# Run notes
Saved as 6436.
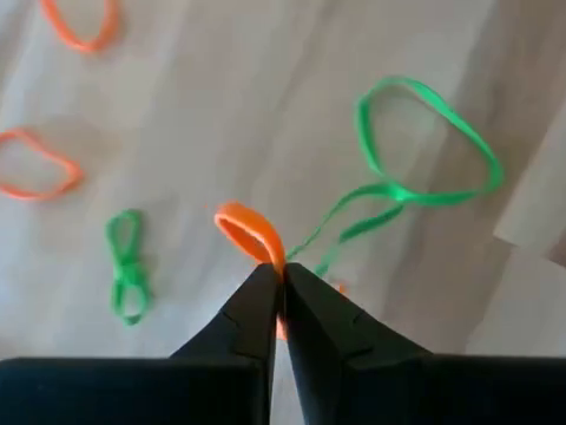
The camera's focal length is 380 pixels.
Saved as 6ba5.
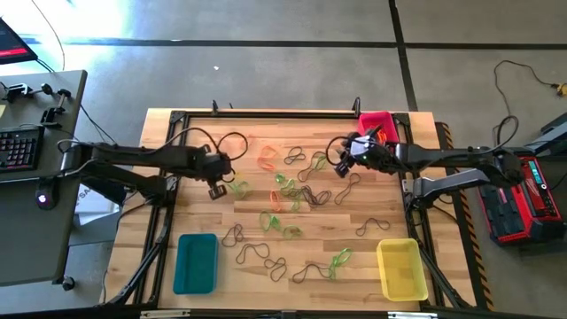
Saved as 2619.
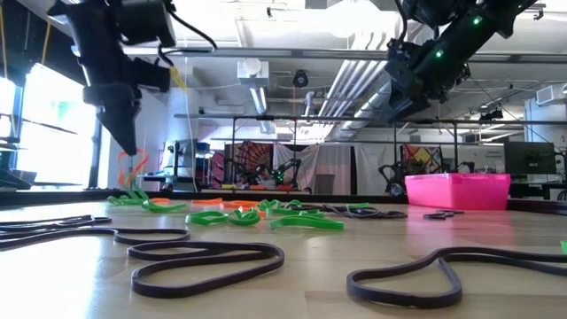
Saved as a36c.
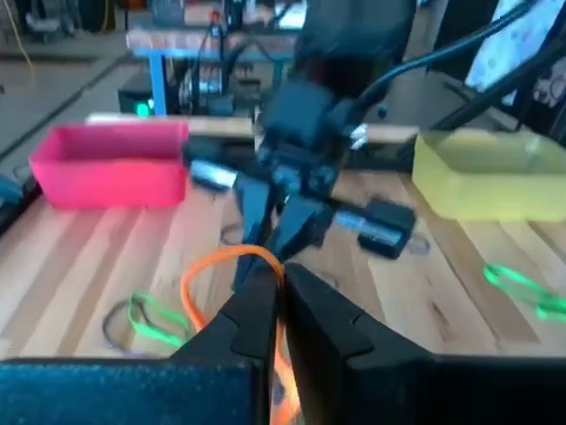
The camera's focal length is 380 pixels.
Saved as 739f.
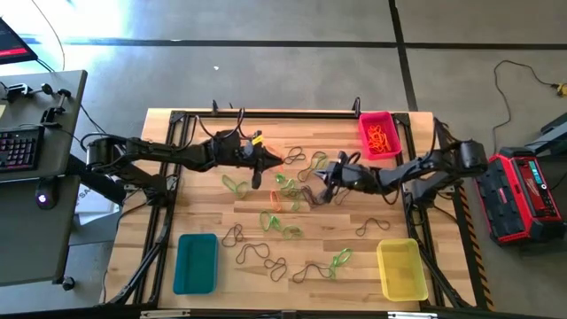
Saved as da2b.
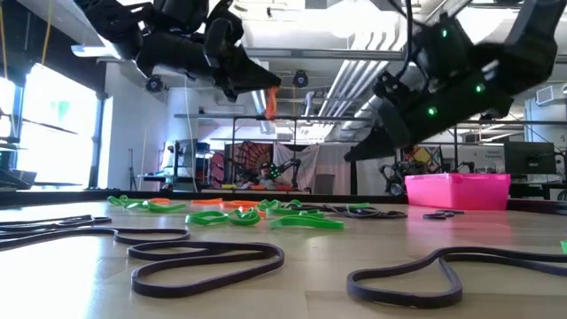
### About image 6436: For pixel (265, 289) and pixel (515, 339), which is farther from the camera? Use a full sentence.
Given pixel (265, 289) and pixel (515, 339), the farther one from the lens is pixel (515, 339).

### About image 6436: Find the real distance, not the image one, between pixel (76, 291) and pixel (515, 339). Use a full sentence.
The distance of pixel (76, 291) from pixel (515, 339) is about 22.0 centimetres.

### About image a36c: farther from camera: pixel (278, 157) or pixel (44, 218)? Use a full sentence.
Given pixel (278, 157) and pixel (44, 218), the farther one from the lens is pixel (44, 218).

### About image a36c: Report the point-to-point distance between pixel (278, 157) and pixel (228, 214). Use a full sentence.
Pixel (278, 157) and pixel (228, 214) sit about 21.2 centimetres from each other.

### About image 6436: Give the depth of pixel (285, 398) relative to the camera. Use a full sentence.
Measured from the camera, pixel (285, 398) is 19.1 centimetres away.

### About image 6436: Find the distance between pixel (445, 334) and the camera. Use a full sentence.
Pixel (445, 334) sits 18.2 centimetres from the camera.

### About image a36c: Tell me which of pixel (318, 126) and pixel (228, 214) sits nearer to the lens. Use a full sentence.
Of pixel (318, 126) and pixel (228, 214), the one in front from the camera's view is pixel (318, 126).

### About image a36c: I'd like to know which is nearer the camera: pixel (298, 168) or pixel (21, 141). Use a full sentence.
Comparing pixel (298, 168) and pixel (21, 141), the smaller distance from the camera belongs to pixel (298, 168).

